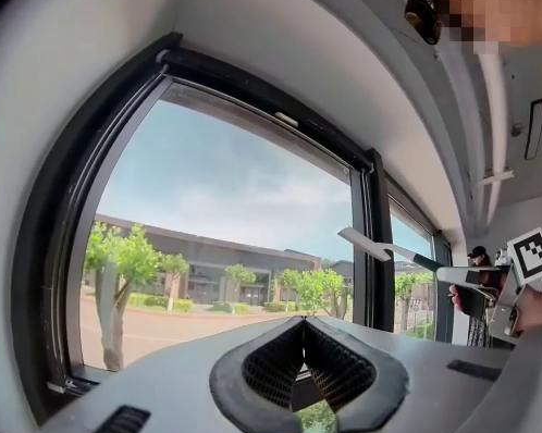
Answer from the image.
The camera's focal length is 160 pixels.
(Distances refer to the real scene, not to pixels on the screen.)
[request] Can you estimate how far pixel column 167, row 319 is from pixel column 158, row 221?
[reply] About 21.4cm.
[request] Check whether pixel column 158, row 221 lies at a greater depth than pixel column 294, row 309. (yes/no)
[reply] no
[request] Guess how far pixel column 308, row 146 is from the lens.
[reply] Around 62.9cm.
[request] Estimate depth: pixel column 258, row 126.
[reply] About 54.4cm from the camera.
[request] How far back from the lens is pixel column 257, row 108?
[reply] It's about 45.4cm away.
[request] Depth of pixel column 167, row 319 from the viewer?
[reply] Estimated at 29.7cm.
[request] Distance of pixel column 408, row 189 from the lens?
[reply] Maybe 88.3cm.
